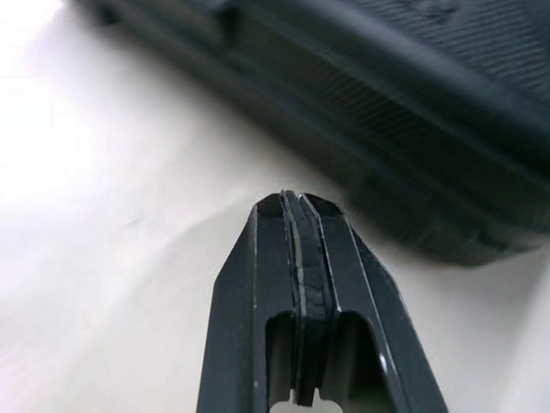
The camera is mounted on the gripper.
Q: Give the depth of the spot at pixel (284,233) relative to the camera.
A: around 0.067 metres
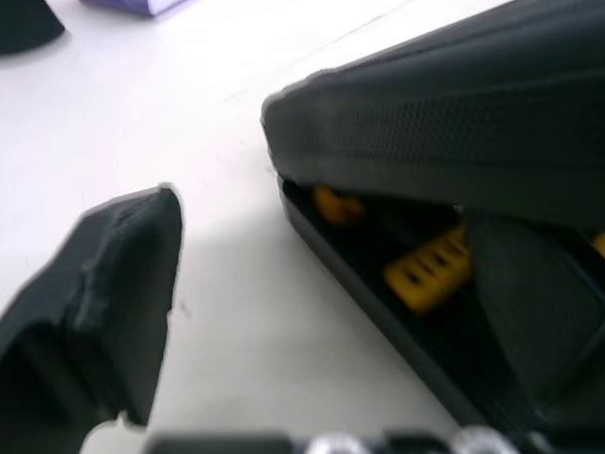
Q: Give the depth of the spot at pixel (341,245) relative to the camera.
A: around 0.121 metres
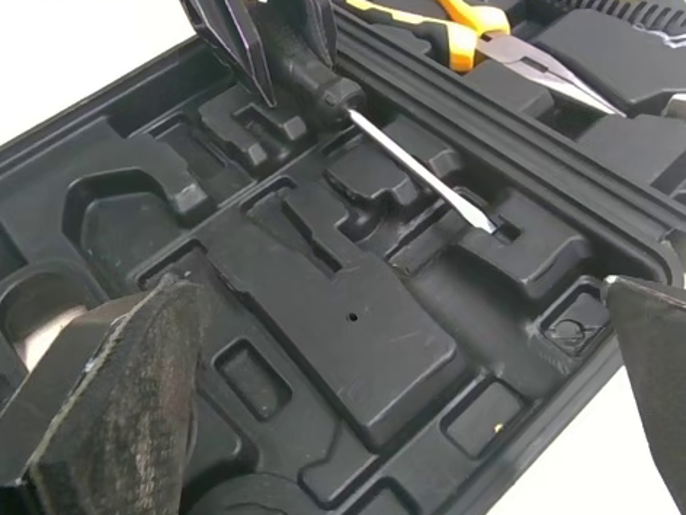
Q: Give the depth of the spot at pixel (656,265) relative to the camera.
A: around 0.159 metres
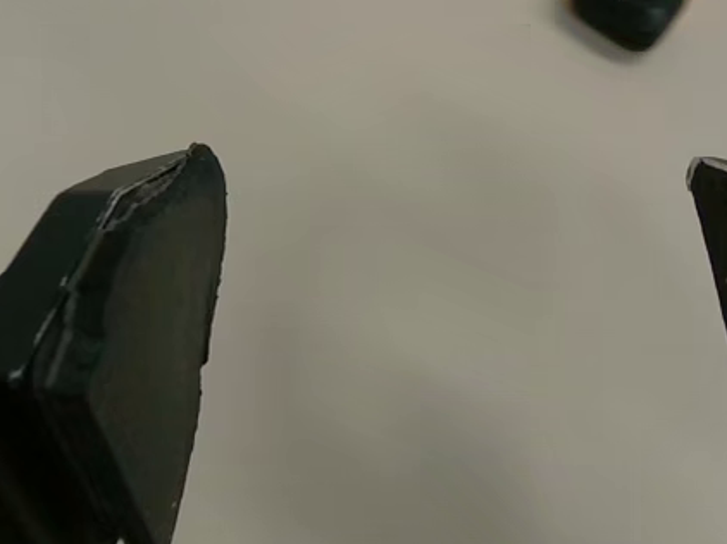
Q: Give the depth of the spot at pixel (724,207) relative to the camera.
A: around 0.086 metres
